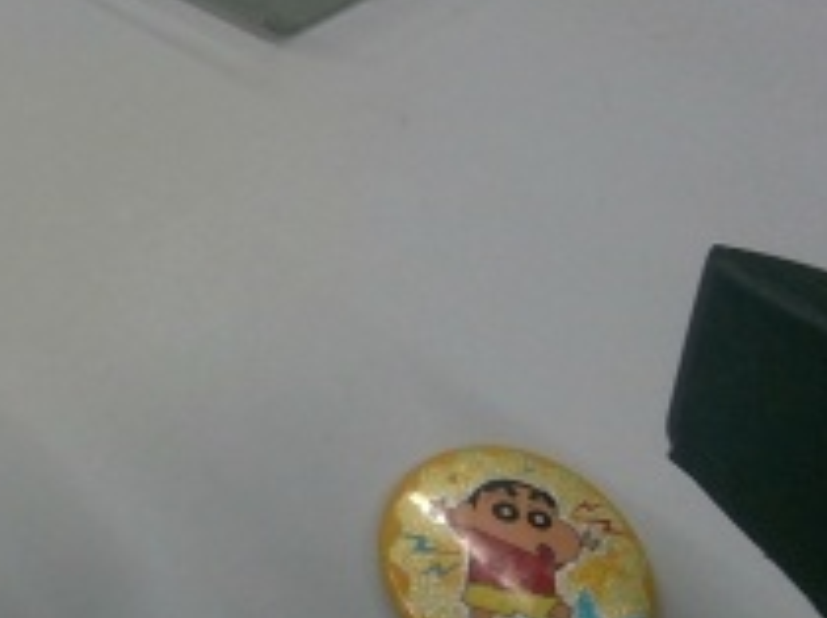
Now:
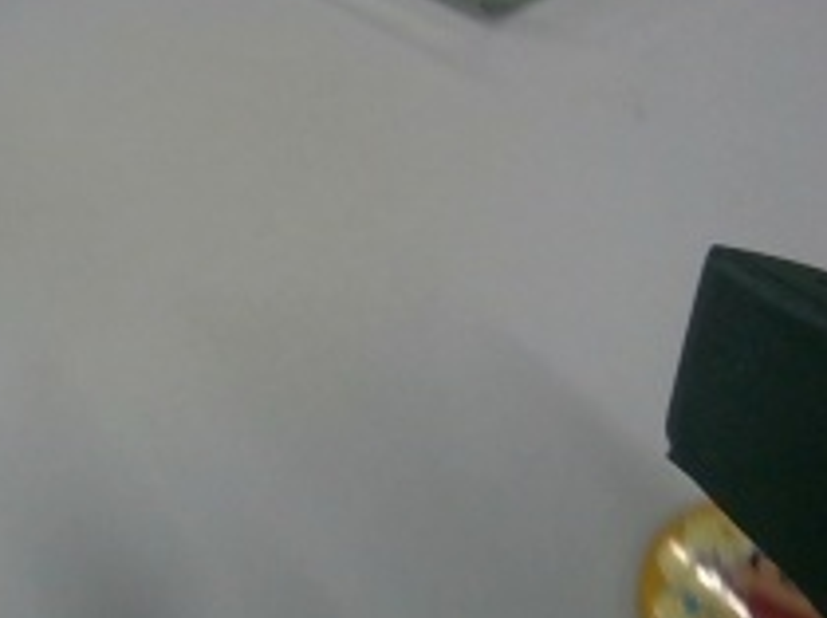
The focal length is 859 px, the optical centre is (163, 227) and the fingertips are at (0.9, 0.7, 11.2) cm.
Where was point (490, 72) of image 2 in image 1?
[280, 88]
